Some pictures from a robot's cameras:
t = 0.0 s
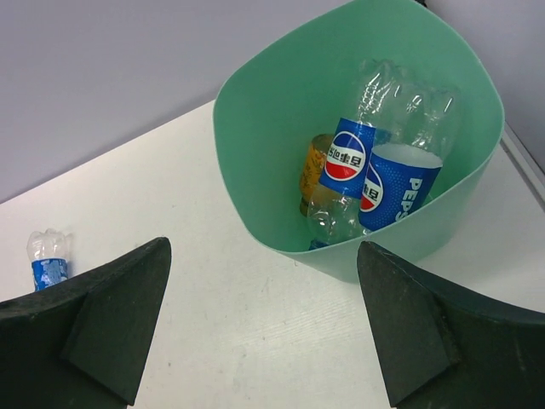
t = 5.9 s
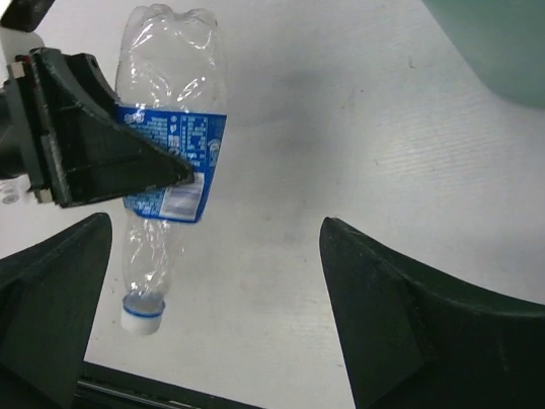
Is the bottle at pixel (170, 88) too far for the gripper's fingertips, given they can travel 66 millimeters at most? Yes
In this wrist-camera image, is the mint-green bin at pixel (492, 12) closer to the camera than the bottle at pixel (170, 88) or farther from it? Closer
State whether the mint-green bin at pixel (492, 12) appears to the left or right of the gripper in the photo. Right
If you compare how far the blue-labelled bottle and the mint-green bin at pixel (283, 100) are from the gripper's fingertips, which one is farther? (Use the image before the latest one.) The mint-green bin
